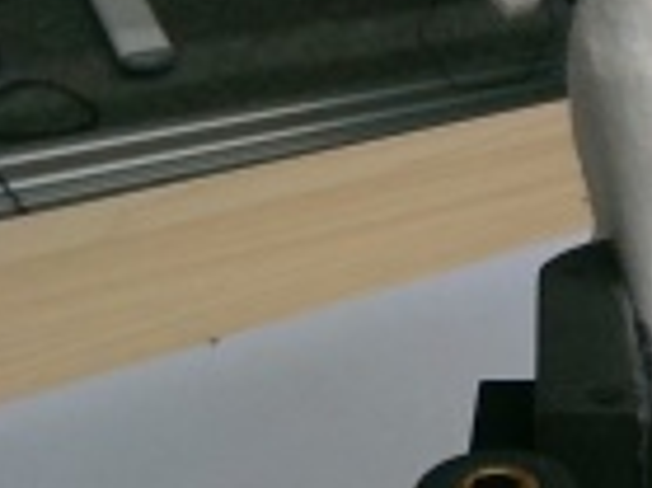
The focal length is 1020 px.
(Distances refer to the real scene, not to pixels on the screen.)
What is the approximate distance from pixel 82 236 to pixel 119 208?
0.070 ft

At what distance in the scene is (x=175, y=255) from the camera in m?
0.459

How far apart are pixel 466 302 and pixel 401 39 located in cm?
120.4

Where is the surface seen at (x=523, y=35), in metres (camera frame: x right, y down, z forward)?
(0.315, -0.336, 1.616)

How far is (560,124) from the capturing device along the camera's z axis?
0.534 m

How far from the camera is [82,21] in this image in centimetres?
153.9

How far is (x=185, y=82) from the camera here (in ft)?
4.866

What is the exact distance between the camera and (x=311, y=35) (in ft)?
5.151

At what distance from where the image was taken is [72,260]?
0.452 metres

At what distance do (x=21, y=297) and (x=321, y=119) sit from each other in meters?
1.045

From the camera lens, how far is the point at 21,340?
1.400 feet

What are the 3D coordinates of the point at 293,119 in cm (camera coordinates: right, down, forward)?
(-3.7, -17.0, 145.5)

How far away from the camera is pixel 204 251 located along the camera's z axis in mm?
461

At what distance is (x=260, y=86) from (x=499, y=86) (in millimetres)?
350

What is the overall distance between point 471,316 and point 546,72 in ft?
4.002

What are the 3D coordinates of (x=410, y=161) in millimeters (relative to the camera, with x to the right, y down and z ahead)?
(43, -40, 507)

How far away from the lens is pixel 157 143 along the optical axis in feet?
4.608
